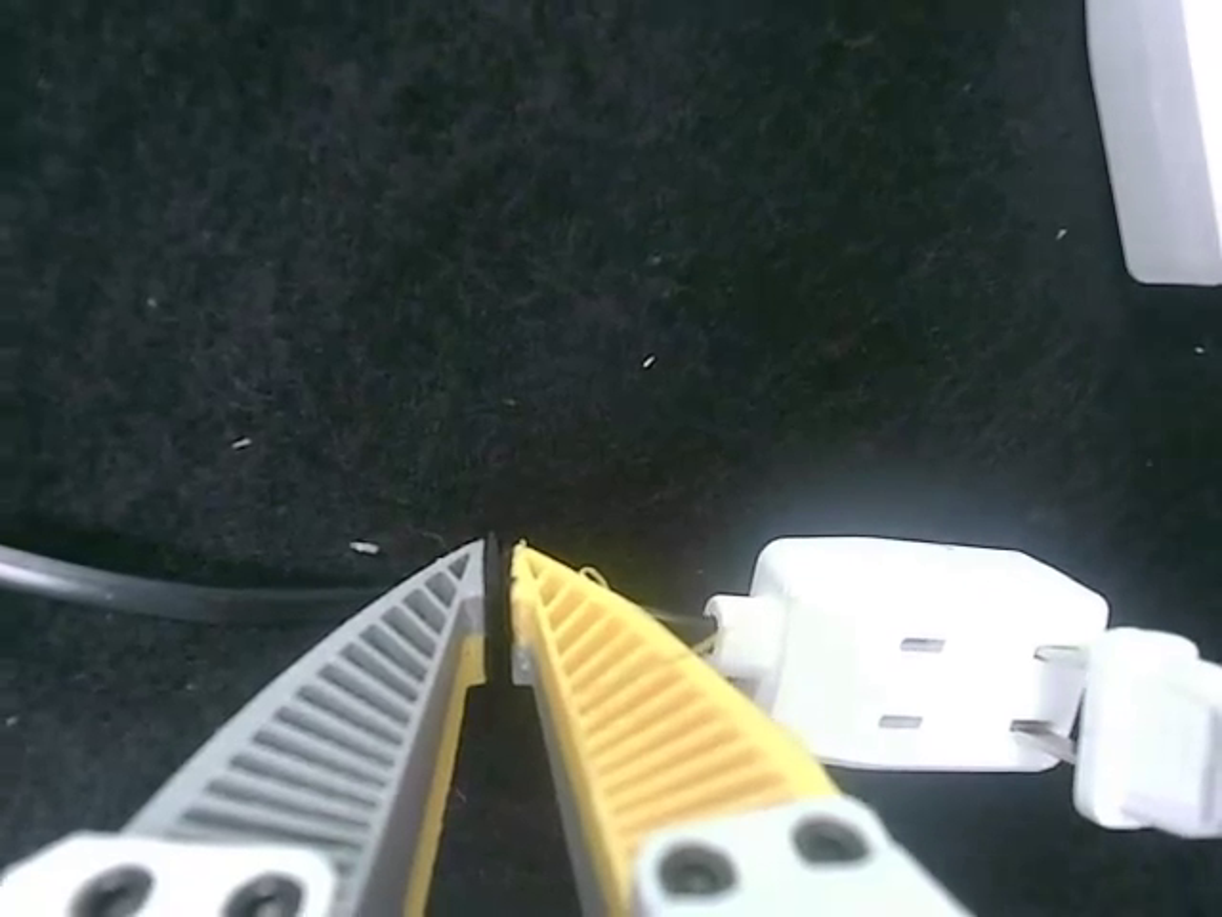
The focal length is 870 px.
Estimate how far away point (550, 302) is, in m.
0.112
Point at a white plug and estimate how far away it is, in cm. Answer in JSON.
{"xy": [1146, 730], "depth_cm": 10.4}
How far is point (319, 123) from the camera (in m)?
0.102
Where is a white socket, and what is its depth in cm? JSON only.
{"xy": [917, 656], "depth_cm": 11.3}
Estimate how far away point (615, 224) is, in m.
0.111
